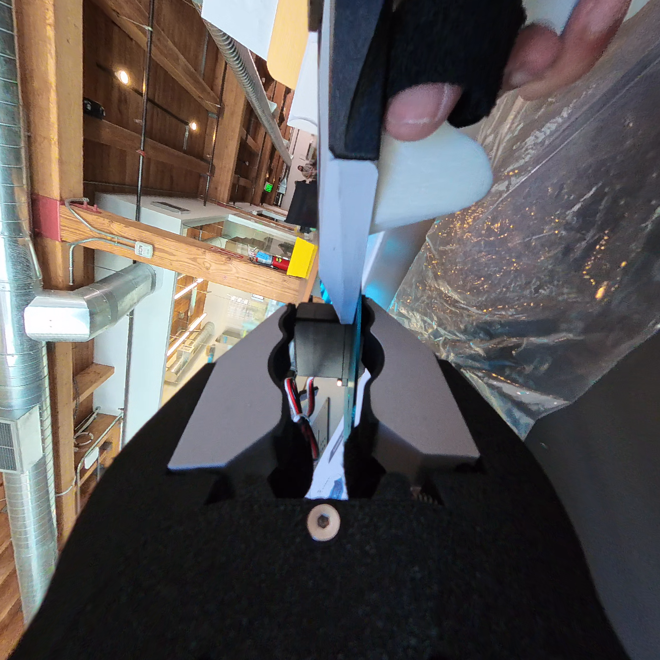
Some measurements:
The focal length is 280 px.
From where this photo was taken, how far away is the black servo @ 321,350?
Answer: 5.8 inches
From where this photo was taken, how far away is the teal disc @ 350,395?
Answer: 5.2 inches
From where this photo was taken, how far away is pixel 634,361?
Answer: 3.3 inches
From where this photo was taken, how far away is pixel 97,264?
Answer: 148.6 inches
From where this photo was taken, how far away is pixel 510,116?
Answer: 6.9 inches
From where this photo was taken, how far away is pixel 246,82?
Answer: 196.6 inches
